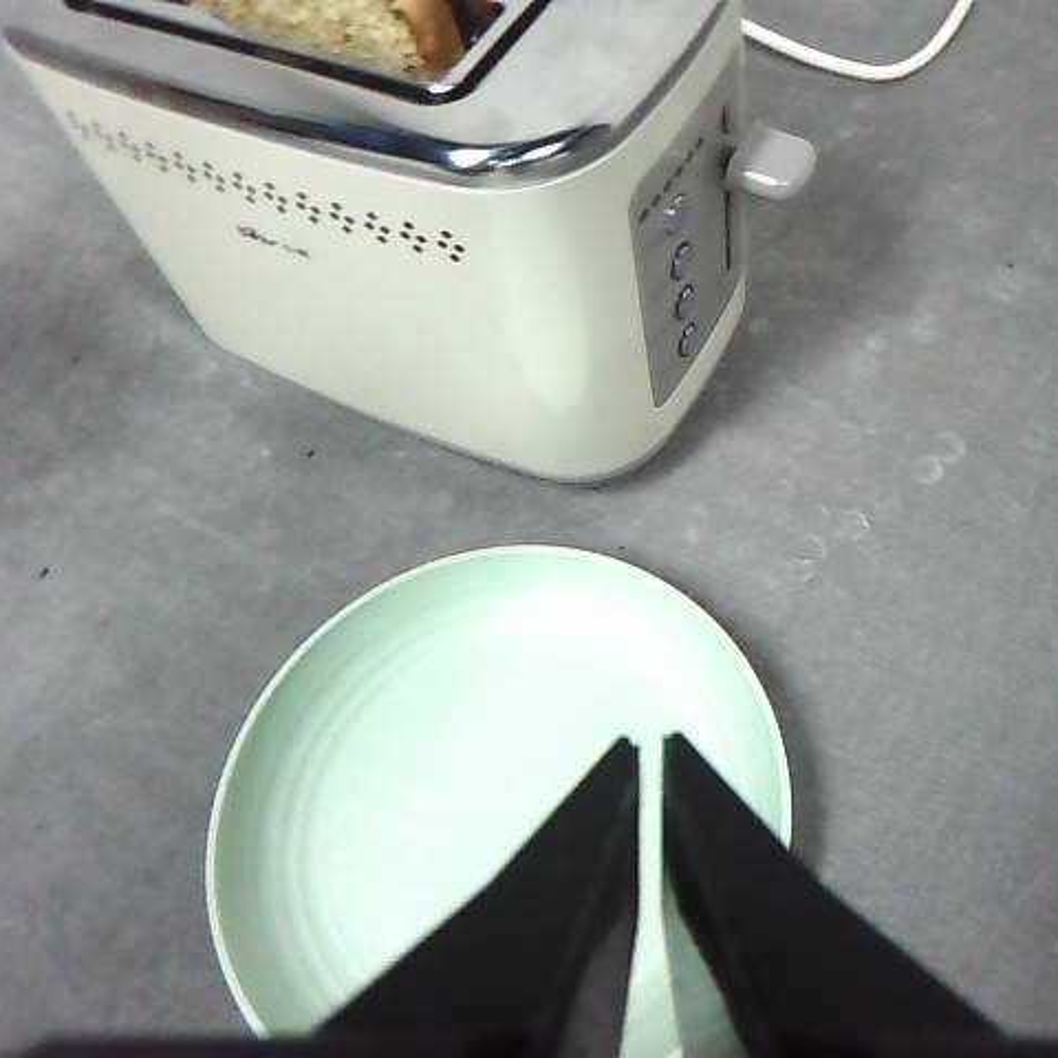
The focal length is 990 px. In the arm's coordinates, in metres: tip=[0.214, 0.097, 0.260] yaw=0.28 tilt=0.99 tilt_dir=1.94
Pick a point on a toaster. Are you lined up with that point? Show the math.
Toaster: pixel (488, 252)
Going straight down, the gripper lands at: (738, 1052)
Error right in the picture ≈ -0.061 m
Error up in the picture ≈ 0.199 m
Picture right, in the arm's axes = (cos(yaw), sin(yaw)) = (cos(0.28), sin(0.28)) = (0.961, 0.276)
Picture up, in the arm's axes = (-sin(yaw), cos(yaw)) = (-0.276, 0.961)
Move = error right × picture right + error up × picture up = -0.061 × (0.961, 0.276) + 0.199 × (-0.276, 0.961) = (-0.114, 0.174) m
Goal = tip + move = (0.214, 0.097) + (-0.114, 0.174) = (0.100, 0.271) m
Distance to move = √((-0.114)² + 0.174²) = 0.208 m
Lined up (within 0.02 m)? 0.208 ≥ 0.02, so no
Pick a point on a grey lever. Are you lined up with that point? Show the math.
Grey lever: pixel (772, 164)
Going straight down, the gripper lands at: (738, 1052)
Error right in the picture ≈ 0.029 m
Error up in the picture ≈ 0.260 m
Picture right, in the arm's axes = (cos(yaw), sin(yaw)) = (cos(0.28), sin(0.28)) = (0.961, 0.276)
Picture up, in the arm's axes = (-sin(yaw), cos(yaw)) = (-0.276, 0.961)
Move = error right × picture right + error up × picture up = 0.029 × (0.961, 0.276) + 0.260 × (-0.276, 0.961) = (-0.044, 0.258) m
Goal = tip + move = (0.214, 0.097) + (-0.044, 0.258) = (0.170, 0.355) m
Distance to move = √((-0.044)² + 0.258²) = 0.262 m
Lined up (within 0.02 m)? 0.262 ≥ 0.02, so no
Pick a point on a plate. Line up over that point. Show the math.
Plate: pixel (430, 726)
Going straight down, the gripper lands at: (738, 1052)
Error right in the picture ≈ -0.112 m
Error up in the picture ≈ 0.109 m
Picture right, in the arm's axes = (cos(yaw), sin(yaw)) = (cos(0.28), sin(0.28)) = (0.961, 0.276)
Picture up, in the arm's axes = (-sin(yaw), cos(yaw)) = (-0.276, 0.961)
Move = error right × picture right + error up × picture up = -0.112 × (0.961, 0.276) + 0.109 × (-0.276, 0.961) = (-0.138, 0.074) m
Goal = tip + move = (0.214, 0.097) + (-0.138, 0.074) = (0.076, 0.171) m
Distance to move = √((-0.138)² + 0.074²) = 0.157 m
Already lined up (within 0.02 m)? 0.157 ≥ 0.02, so no
